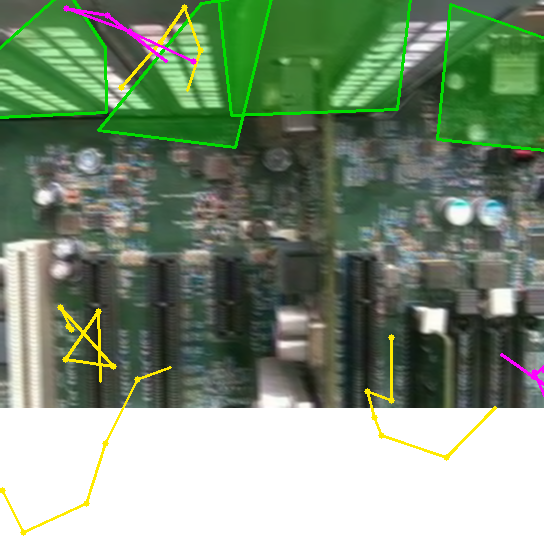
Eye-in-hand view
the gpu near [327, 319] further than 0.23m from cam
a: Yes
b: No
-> b
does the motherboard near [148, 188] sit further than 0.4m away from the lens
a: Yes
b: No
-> b
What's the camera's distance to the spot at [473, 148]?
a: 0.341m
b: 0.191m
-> b
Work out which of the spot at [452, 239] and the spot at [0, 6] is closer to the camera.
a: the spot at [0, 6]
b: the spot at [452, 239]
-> a
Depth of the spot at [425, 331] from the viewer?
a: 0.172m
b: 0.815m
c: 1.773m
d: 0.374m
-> a
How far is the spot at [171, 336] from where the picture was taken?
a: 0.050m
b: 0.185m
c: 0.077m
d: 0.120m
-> b
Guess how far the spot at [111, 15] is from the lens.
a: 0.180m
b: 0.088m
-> b
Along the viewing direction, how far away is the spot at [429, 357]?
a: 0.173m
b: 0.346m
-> a
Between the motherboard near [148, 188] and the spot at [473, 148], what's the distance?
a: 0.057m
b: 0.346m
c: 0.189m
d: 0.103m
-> d
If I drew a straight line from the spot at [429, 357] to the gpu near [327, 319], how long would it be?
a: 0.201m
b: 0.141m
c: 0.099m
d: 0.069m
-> d
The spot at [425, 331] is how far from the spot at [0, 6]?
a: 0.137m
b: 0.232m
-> a
